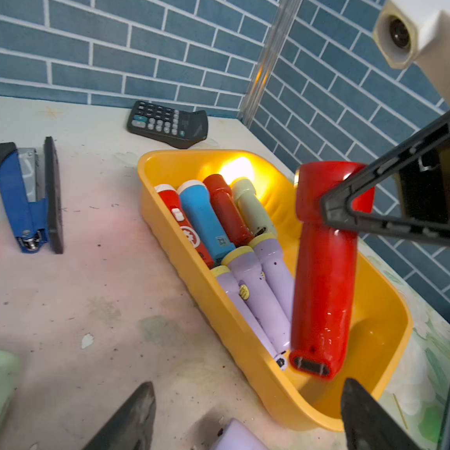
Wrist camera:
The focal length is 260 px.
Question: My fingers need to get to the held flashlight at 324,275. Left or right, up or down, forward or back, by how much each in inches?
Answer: right by 1.7 / up by 0.1 / forward by 2.4

